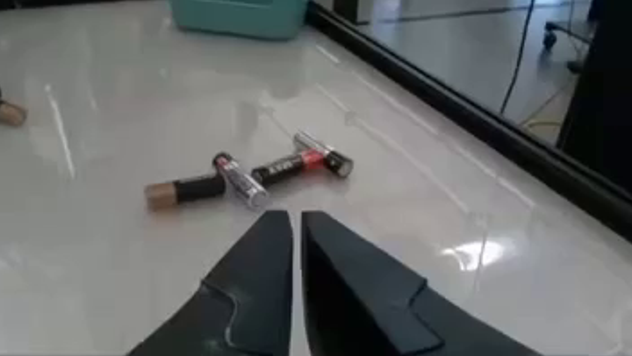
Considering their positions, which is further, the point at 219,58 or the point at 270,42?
the point at 270,42

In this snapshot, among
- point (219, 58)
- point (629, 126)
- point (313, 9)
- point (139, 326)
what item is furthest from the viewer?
point (629, 126)

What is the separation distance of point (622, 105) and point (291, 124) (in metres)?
1.276

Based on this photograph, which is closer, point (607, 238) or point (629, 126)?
point (607, 238)

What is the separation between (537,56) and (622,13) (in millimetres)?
1624

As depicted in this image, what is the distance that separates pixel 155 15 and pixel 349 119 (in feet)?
0.997

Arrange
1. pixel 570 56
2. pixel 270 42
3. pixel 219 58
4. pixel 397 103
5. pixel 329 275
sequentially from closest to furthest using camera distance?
pixel 329 275 < pixel 397 103 < pixel 219 58 < pixel 270 42 < pixel 570 56

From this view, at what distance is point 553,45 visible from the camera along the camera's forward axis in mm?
3097

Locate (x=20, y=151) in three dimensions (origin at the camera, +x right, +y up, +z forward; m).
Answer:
(-0.200, 0.017, 0.374)

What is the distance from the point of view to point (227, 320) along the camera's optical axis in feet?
0.216

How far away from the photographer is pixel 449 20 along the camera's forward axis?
11.007 ft

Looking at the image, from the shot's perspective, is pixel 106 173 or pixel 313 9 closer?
pixel 106 173

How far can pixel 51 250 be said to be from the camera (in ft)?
0.984

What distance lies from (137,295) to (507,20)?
11.604 feet

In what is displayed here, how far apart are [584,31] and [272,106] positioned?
3197mm

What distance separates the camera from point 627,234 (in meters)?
0.370

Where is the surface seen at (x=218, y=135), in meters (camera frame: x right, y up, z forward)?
(-0.072, 0.031, 0.421)

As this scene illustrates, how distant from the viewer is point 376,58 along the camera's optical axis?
55.8 cm

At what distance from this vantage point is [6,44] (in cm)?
52.9

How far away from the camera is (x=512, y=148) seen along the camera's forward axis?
0.435 m

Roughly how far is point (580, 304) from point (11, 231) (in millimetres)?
301

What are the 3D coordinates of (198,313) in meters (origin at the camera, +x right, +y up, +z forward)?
(-0.014, -0.016, 0.068)

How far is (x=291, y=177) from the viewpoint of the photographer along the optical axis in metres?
0.385
